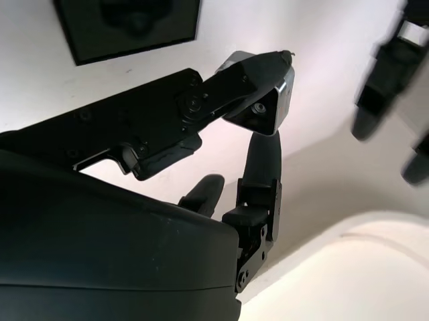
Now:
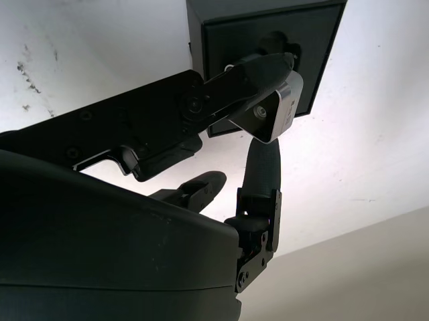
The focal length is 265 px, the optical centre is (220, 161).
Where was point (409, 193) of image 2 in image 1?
[302, 130]
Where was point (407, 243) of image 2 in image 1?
[303, 175]
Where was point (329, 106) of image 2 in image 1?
[222, 38]
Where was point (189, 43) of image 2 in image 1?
out of view
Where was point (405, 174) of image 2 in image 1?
[298, 112]
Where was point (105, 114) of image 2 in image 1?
on the gripper
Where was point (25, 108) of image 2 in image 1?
out of view
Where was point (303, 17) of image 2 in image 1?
out of view
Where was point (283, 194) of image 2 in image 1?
hidden
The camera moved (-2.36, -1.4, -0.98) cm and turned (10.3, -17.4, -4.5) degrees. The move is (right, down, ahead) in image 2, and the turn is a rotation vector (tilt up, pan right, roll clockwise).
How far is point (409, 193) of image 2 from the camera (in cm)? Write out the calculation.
Same point in image 1: (302, 130)
Lens distortion: small
With the camera's turn undone = (302, 130) rotated by (-10.3, 17.4, 4.5) degrees = (403, 188)
Parallax in x = 403 − 409 = -6 px, too small to triangulate
Depth ≈ 59.8 cm
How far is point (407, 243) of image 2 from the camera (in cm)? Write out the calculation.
Same point in image 1: (303, 175)
Lens distortion: small
With the camera's turn undone = (303, 175) rotated by (-10.3, 17.4, 4.5) degrees = (405, 242)
Parallax in x = 405 − 407 = -2 px, too small to triangulate
Depth ≈ 94.7 cm
